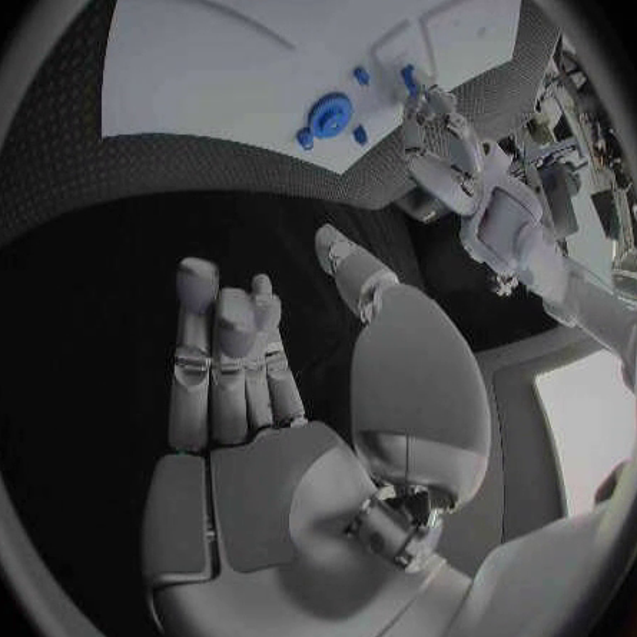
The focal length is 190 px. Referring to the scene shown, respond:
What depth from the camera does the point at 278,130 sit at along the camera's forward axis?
0.198 metres

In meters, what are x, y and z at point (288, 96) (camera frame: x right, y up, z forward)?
(-0.030, 0.194, 0.155)

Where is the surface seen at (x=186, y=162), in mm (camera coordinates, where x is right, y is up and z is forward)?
(-154, 149, 166)

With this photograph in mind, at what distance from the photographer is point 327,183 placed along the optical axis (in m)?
0.396

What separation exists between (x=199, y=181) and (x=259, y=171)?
0.094 metres

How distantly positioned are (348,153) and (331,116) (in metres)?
0.140

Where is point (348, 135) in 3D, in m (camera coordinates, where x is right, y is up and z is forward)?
(0.052, 0.237, 0.258)

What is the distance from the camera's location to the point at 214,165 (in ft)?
0.645

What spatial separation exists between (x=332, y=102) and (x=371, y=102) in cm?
7.5

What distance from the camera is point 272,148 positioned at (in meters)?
0.222

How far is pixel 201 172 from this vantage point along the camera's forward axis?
194 mm

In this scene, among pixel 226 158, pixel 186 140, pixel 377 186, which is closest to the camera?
pixel 186 140

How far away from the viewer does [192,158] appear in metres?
0.166

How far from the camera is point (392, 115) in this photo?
0.236 m

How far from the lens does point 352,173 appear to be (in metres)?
0.396

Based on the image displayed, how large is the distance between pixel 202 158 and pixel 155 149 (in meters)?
0.061

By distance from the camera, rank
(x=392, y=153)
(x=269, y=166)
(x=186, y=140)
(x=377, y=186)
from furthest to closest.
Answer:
1. (x=377, y=186)
2. (x=392, y=153)
3. (x=269, y=166)
4. (x=186, y=140)

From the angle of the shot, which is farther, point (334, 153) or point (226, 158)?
point (334, 153)

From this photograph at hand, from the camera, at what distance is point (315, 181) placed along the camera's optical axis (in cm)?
36.6

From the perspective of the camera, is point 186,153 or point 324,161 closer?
point 186,153

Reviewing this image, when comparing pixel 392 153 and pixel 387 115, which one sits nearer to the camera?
pixel 387 115

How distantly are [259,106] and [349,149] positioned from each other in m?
0.202

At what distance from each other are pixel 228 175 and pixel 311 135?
0.125 metres
